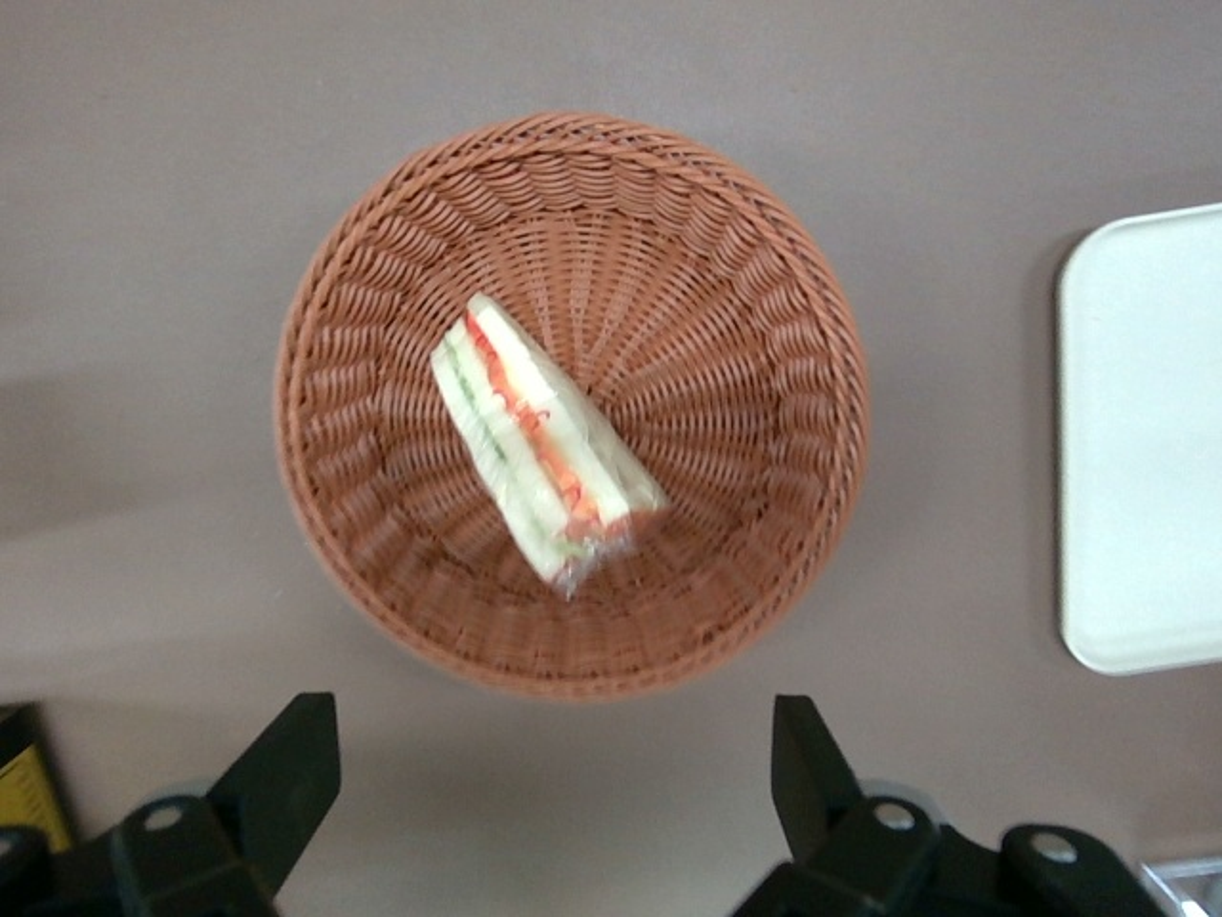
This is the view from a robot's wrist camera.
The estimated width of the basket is 28.9 cm.
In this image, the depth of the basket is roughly 39.4 cm.
